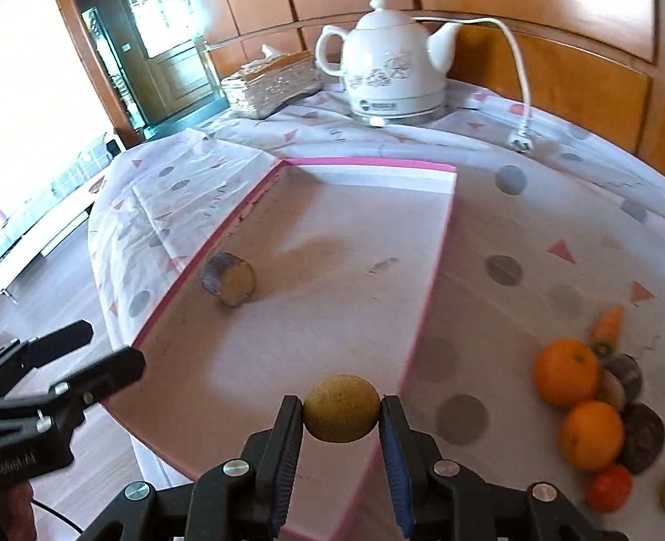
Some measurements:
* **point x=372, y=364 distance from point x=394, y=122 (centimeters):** 37
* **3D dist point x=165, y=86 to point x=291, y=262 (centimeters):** 442
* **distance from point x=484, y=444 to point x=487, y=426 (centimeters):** 1
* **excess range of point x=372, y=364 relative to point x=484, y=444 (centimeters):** 4
